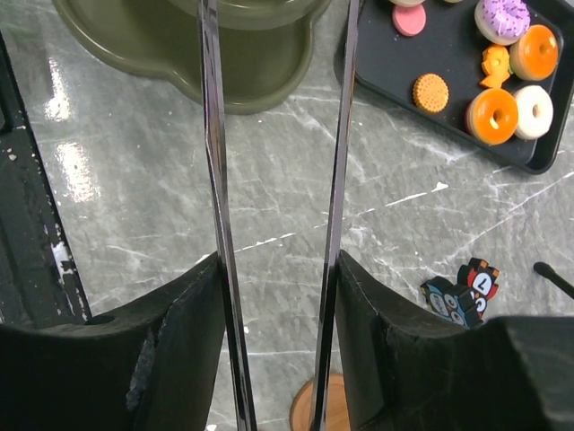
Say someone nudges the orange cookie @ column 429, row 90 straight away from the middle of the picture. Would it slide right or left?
right

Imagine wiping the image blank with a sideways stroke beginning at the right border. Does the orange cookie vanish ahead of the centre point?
yes

